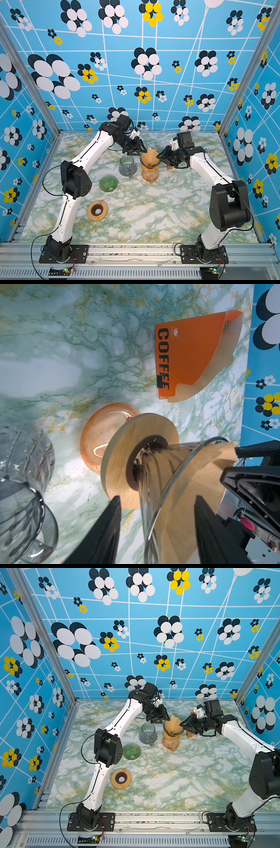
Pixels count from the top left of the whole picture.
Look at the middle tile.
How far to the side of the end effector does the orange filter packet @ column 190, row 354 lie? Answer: right by 4.9 centimeters
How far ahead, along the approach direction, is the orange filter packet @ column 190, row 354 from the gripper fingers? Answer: 16.7 centimeters
